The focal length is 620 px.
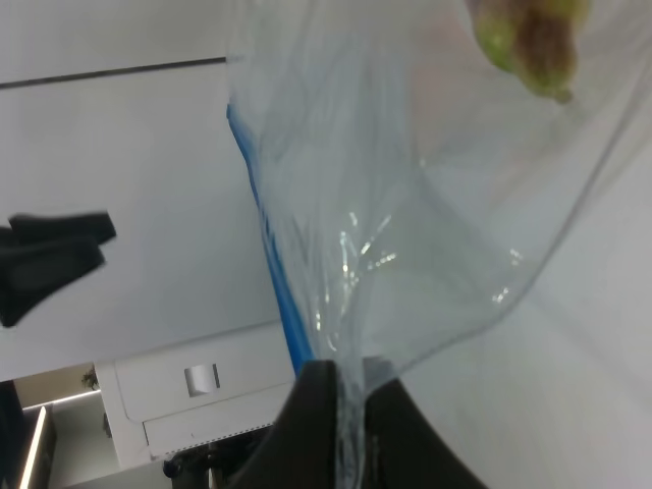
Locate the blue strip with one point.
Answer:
[280,295]

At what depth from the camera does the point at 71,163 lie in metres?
0.66

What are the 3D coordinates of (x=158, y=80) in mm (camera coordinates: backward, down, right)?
(-644, -169, -175)

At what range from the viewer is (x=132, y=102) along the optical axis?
2.126 ft

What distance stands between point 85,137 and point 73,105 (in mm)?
34

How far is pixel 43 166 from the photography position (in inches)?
25.91

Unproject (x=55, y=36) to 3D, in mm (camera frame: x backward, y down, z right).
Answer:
(-592, -198, -258)

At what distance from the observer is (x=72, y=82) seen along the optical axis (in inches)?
24.47

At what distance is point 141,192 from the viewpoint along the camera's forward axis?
0.70m

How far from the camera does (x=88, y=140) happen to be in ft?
2.15

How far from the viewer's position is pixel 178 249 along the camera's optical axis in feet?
2.48

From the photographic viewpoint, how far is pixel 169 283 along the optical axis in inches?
30.75
